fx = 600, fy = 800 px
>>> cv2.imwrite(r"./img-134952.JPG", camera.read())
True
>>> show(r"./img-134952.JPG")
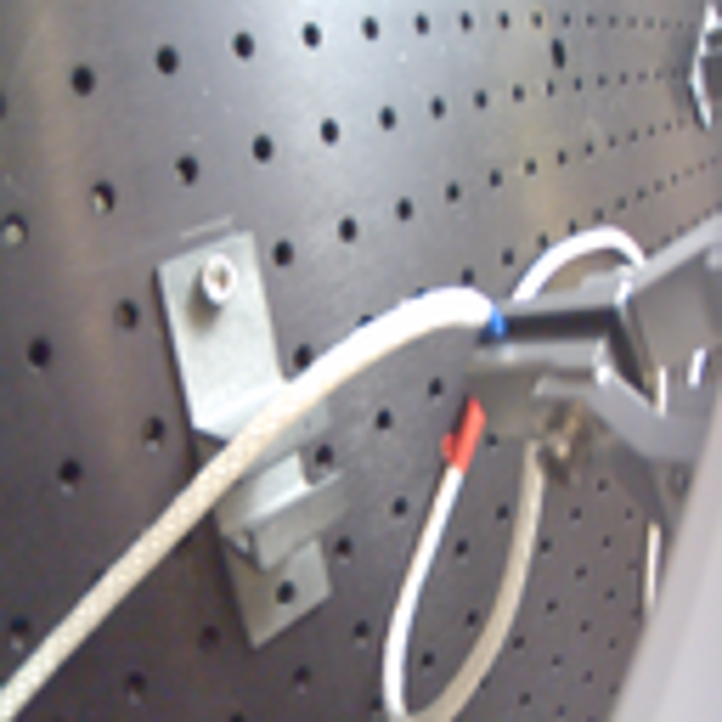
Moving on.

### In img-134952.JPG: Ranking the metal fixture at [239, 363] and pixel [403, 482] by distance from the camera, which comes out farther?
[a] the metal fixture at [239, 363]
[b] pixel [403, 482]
b

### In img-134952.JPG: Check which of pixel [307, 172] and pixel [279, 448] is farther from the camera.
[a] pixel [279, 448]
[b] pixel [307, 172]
b

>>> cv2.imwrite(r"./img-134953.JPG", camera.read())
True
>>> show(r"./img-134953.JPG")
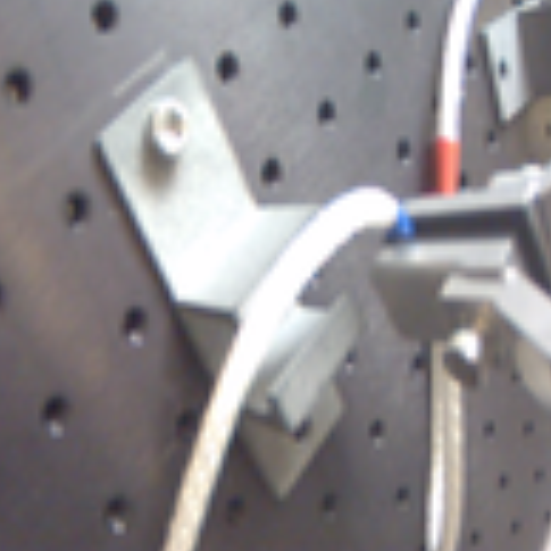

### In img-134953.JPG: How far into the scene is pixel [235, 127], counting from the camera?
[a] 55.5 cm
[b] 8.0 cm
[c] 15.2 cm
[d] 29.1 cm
c

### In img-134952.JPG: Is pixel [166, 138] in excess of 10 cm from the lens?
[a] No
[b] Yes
b

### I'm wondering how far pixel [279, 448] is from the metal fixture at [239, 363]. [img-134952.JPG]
2.9 cm

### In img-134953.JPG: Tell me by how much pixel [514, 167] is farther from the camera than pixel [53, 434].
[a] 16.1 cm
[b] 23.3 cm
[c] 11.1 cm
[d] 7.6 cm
c

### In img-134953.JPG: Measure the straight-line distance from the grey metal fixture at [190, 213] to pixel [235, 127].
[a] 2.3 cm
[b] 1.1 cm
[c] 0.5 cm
a

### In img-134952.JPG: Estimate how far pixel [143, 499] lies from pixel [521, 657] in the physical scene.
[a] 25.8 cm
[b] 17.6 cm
b

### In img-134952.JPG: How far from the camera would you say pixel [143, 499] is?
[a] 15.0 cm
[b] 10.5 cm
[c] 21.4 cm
a

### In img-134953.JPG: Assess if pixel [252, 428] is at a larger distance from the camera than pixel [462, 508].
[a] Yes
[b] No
b

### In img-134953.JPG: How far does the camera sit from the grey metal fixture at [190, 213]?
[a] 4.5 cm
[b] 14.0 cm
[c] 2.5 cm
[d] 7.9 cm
b

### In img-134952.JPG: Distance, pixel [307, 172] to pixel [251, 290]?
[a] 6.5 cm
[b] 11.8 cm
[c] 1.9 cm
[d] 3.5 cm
d

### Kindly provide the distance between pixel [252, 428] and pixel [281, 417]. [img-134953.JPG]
2.5 cm

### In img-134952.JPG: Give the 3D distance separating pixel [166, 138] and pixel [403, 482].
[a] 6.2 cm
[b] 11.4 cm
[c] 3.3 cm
b

